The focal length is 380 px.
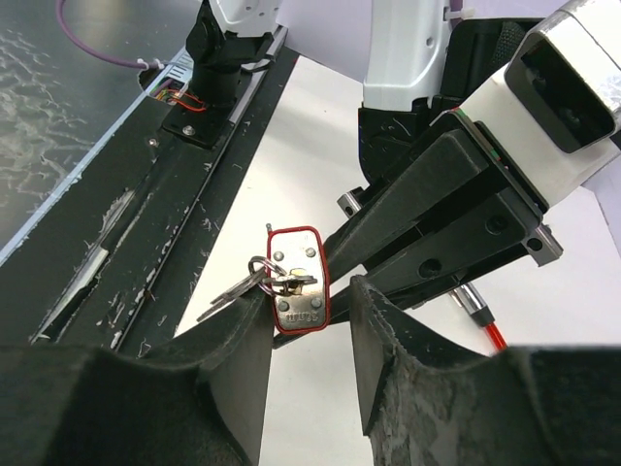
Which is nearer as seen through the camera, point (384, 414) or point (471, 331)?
point (384, 414)

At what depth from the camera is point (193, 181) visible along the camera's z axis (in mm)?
464

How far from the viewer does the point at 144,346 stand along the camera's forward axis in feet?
1.18

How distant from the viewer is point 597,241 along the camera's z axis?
71.4 centimetres

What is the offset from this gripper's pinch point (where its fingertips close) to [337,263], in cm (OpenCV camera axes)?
(1.1, -0.7, 2.2)

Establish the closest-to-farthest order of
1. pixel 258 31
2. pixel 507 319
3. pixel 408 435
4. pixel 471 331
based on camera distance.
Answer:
pixel 408 435
pixel 258 31
pixel 471 331
pixel 507 319

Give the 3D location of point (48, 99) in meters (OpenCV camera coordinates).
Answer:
(-0.321, -0.166, 0.453)

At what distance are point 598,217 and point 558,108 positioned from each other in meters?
0.80

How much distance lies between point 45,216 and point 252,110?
325mm

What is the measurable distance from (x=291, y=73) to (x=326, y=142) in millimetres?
175

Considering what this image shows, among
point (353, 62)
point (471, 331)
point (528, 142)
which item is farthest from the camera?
point (353, 62)

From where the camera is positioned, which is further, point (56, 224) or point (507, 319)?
point (507, 319)

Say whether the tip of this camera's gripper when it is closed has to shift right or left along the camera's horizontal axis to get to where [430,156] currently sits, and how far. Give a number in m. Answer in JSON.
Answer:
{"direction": "right", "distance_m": 0.048}

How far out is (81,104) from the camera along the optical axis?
0.47 meters

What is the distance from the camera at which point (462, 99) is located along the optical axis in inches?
9.15

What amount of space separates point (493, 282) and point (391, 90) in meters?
0.40

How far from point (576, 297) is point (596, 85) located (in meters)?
0.61

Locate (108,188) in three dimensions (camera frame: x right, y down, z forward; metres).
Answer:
(-0.226, -0.053, 0.413)

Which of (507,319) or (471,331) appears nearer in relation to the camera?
(471,331)

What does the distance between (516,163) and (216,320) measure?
135 mm

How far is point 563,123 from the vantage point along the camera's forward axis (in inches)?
5.31

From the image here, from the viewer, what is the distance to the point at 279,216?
48.1 cm

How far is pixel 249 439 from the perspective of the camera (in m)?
0.09

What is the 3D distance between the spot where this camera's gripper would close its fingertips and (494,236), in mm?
75

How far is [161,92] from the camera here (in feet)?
1.73

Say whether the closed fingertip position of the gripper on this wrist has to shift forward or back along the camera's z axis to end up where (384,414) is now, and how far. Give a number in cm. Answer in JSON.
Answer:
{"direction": "back", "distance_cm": 7.8}

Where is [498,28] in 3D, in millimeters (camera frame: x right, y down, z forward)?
(97, -110, 199)
